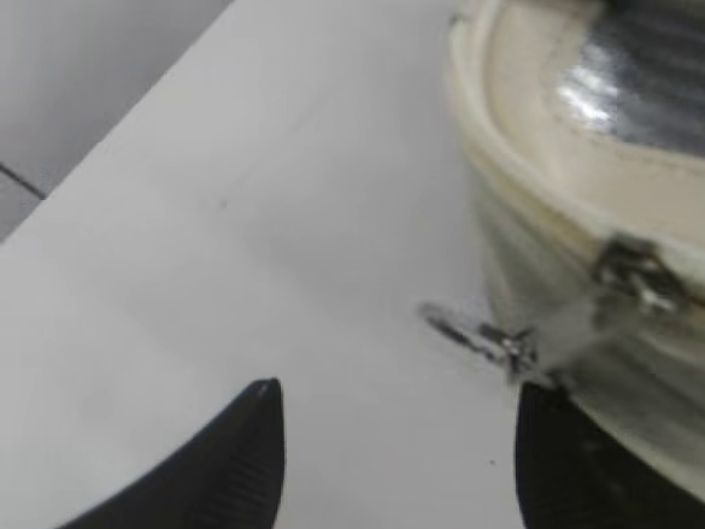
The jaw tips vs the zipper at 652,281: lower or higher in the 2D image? Lower.
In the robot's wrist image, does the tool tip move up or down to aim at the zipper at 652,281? Up.
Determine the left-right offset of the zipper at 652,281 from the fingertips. 0.034 metres right.
